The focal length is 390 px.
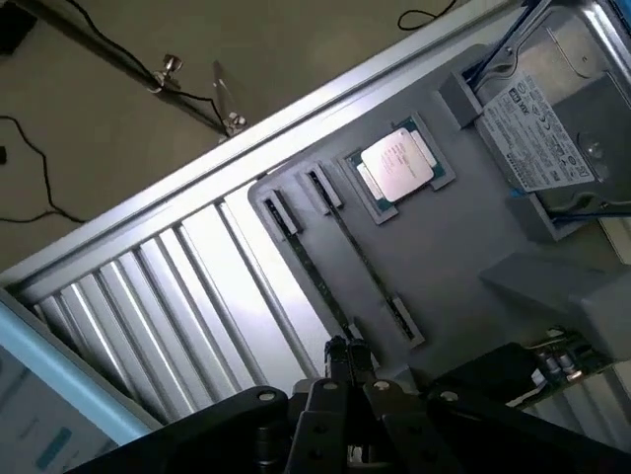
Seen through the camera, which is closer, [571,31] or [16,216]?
[571,31]

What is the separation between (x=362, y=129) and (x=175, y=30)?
1.13 m

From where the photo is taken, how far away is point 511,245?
0.28 meters

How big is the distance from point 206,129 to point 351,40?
49.4 cm

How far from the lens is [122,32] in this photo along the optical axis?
3.841 ft

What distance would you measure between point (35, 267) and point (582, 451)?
0.37 metres

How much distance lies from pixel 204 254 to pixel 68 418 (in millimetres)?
153

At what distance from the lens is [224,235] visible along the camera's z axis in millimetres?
304

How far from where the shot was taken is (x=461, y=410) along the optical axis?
0.10 m

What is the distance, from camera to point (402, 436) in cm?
8.0

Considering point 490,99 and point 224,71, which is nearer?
point 490,99

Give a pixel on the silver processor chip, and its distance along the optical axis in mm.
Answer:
[398, 166], 268 mm

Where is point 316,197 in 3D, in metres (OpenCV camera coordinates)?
(0.001, -0.030, 0.264)

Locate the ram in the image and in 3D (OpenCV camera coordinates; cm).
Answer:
(364, 261), at (3.6, 1.4, 28.5)

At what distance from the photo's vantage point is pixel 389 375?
285 millimetres

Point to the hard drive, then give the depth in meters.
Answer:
(538,127), 0.198 meters

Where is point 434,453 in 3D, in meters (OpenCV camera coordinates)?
(0.023, 0.041, 0.075)

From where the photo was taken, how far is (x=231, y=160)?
0.989 feet

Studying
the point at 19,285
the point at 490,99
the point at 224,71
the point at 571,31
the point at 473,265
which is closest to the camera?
the point at 571,31

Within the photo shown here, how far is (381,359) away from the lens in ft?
0.94
